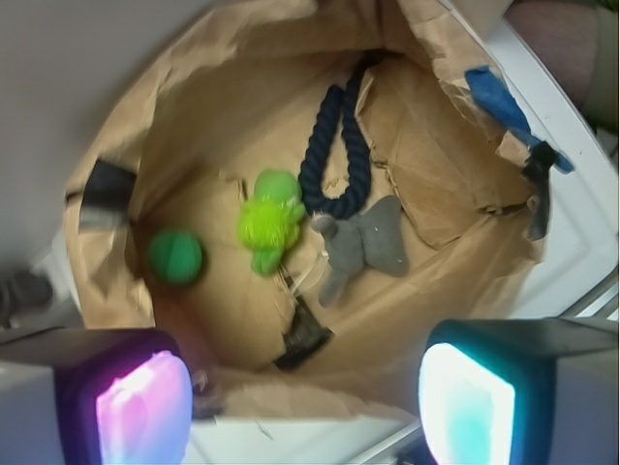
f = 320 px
- distance from camera to pixel <594, 108>?
- 35.9 centimetres
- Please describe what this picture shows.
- The picture looks down into an open, crumpled brown paper bag holding a dark twisted rope, a green toy animal, a grey soft-looking item and a round green object, with two glowing gripper fingers in the foreground.
- Tell me the distance between the camera and the green animal located at <268, 222>.
- 22.9 centimetres
- What distance is the paper bag located at <195, 115> from the camera at?
- 24.6 centimetres
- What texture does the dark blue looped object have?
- Twisted, like rope
- How far is pixel <135, 230> from where the picture was taken?
- 27.2 centimetres
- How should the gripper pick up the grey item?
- Pinch it gently around its middle
